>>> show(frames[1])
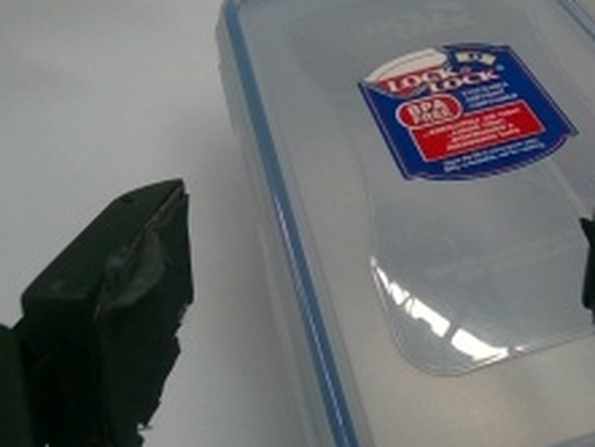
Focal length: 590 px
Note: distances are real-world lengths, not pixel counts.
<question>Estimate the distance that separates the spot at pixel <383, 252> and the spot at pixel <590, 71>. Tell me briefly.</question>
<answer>roughly 9.6cm</answer>
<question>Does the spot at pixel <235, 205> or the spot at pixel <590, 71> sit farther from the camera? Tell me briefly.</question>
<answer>The spot at pixel <235, 205> is further away.</answer>
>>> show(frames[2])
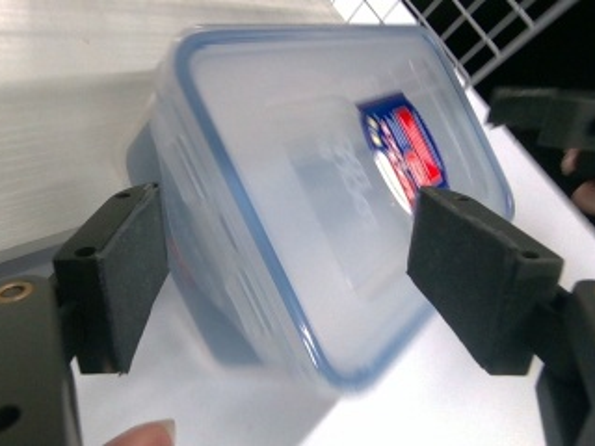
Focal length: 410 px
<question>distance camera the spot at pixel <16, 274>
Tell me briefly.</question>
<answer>It's about 13.7cm away.</answer>
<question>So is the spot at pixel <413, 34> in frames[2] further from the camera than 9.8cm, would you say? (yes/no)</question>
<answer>Yes</answer>
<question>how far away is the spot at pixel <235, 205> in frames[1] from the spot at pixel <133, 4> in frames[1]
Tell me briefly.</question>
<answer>It's about 16.9cm.</answer>
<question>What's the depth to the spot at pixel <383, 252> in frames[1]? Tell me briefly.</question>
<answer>It's 15.8cm away.</answer>
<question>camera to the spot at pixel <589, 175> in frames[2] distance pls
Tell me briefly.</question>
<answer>Looks like 28.3cm.</answer>
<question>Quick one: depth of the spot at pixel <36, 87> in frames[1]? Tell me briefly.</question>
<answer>About 30.7cm from the camera.</answer>
